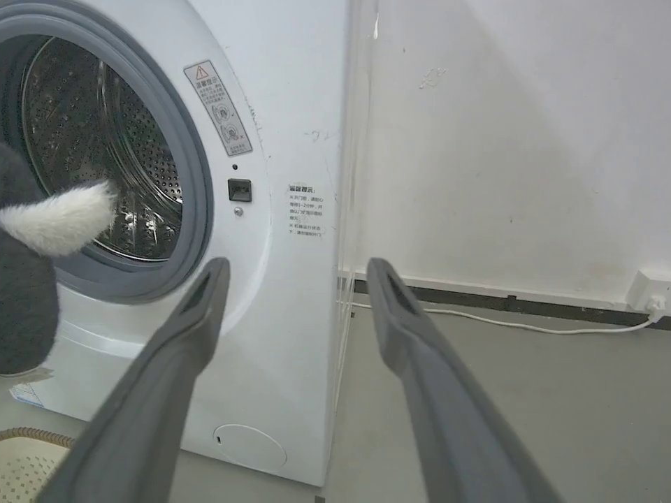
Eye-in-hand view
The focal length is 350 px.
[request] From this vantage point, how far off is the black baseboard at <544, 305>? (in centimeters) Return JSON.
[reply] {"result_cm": 88.4}
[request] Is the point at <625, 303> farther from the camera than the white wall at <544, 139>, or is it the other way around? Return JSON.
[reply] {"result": "point at <625, 303>"}
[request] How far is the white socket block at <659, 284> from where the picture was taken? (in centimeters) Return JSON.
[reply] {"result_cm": 82.3}
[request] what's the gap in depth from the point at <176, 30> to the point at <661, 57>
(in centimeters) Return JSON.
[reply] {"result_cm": 38.4}
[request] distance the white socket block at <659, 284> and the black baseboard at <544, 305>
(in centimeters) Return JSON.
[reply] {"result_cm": 23.1}
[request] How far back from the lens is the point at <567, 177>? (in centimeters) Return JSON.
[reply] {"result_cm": 75.5}
